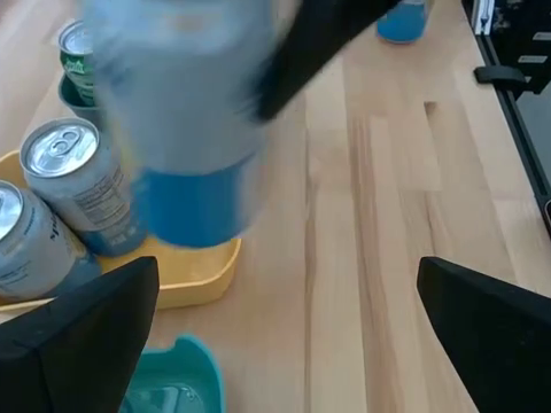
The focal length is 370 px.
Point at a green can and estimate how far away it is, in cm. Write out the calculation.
Location: (76, 41)
Endpoints: (74, 22), (78, 93)
Apparent size = √((78 − 74)² + (93 − 22)²) = 71 px
Real size ≈ 6.2 cm
Distance from the camera = focal length × real size ÷ apparent size = 370 × 6.2 ÷ 71 = 32.3 cm
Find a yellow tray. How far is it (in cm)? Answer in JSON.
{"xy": [195, 270], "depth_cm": 33.8}
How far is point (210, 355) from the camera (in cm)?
22.3
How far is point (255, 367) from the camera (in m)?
0.295
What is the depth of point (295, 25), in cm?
12.1
